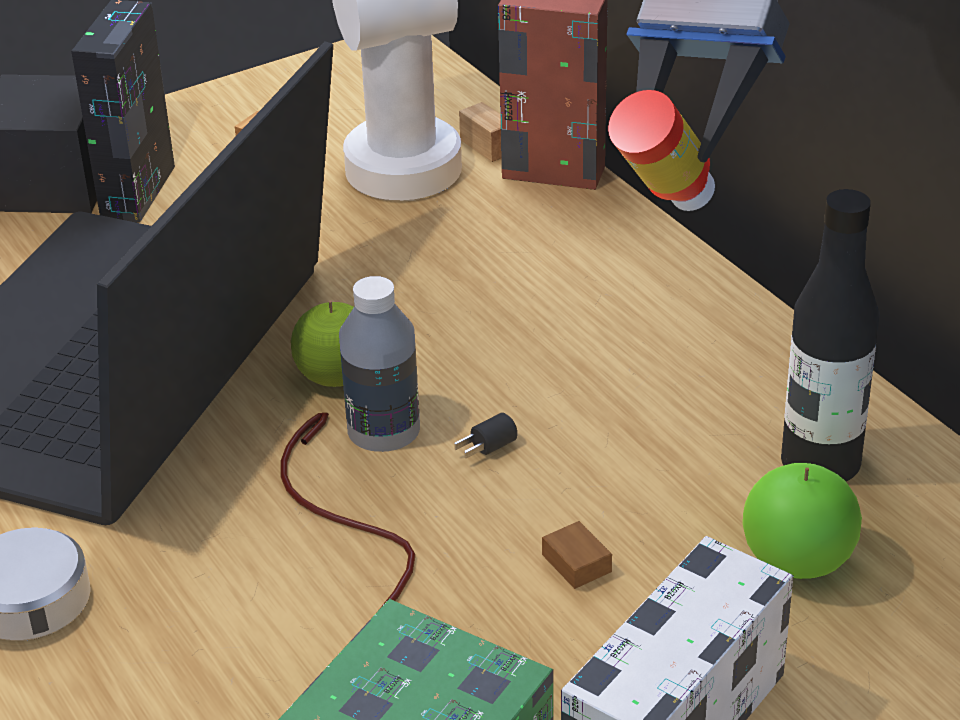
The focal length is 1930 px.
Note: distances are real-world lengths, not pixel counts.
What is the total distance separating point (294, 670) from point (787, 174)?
63.5cm

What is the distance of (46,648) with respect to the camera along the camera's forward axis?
132.0 centimetres

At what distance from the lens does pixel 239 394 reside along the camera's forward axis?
1538mm

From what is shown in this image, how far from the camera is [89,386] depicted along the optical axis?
60.26 inches

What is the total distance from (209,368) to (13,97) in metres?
0.412

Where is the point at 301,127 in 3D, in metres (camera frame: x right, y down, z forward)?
(-0.141, -0.183, 1.522)

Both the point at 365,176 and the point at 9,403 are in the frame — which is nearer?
the point at 9,403

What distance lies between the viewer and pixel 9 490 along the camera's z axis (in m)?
1.435

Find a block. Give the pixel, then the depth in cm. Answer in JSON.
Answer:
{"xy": [577, 554], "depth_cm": 135.3}

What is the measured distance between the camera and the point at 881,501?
1.417m

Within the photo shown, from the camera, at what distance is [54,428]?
148.9 cm

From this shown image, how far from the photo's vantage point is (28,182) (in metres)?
1.741

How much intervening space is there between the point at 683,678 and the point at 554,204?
26.79 inches

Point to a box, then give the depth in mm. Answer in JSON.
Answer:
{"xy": [43, 146], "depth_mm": 1716}

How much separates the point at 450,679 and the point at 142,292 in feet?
1.135

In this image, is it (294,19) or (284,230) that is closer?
(284,230)

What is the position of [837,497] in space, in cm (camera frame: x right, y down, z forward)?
(24.4, 9.4, 131.7)

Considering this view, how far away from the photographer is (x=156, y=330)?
4.504ft

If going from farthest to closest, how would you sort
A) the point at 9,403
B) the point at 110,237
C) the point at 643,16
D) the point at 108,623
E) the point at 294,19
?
the point at 294,19, the point at 110,237, the point at 9,403, the point at 108,623, the point at 643,16
